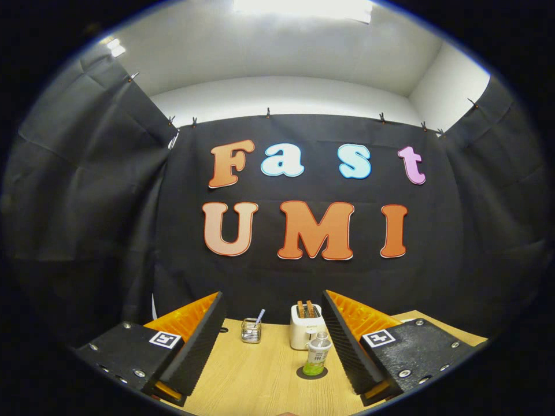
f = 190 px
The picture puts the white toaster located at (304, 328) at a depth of 47.0 cm.
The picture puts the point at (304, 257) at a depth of 83.0 cm.
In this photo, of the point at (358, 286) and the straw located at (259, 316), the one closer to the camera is the straw located at (259, 316).
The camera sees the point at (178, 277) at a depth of 86.0 cm.
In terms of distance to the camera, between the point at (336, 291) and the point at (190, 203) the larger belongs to the point at (190, 203).
